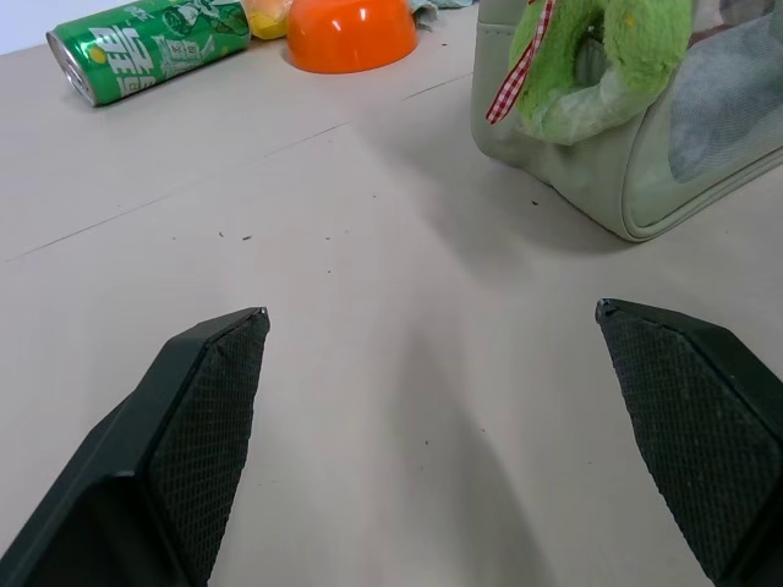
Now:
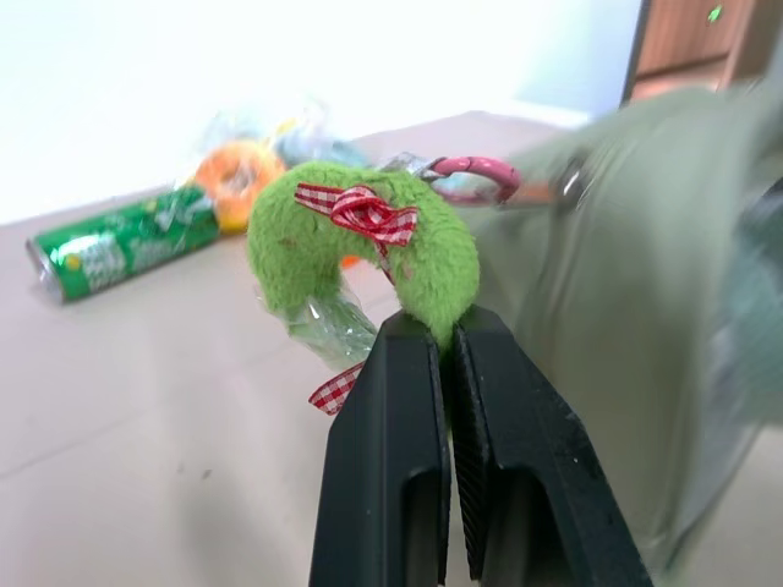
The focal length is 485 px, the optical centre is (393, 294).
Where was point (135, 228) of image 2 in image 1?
[157, 20]
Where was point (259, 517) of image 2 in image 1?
[301, 269]
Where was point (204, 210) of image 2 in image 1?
[231, 5]
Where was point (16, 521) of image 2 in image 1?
[68, 274]
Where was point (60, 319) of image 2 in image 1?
[96, 121]
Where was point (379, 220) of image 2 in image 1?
moved
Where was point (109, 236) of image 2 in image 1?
[131, 28]
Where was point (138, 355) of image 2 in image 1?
[173, 145]
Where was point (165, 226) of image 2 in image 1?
[191, 20]
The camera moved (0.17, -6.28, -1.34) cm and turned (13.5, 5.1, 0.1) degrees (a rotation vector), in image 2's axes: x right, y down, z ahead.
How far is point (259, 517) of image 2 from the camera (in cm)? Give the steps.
In image 1: (301, 269)
Lens distortion: small
With the camera's turn undone = (301, 269) rotated by (-13.5, -5.1, -0.1) degrees = (253, 385)
Parallax in y = 385 − 517 = -132 px
Pixels from centre = 385 − 294 = 91 px
Depth = (focal length × move down − pixels from centre × move ahead) / parallax = (485 × (-6.28) − 91 × (-1.34)) / (-132) = (-3045.8 − (-121.94)) / (-132) = -2923.86 / (-132) = 22.2 cm
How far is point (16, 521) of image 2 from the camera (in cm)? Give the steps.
In image 1: (68, 274)
Lens distortion: too large to triangulate
Depth ≈ 21.7 cm
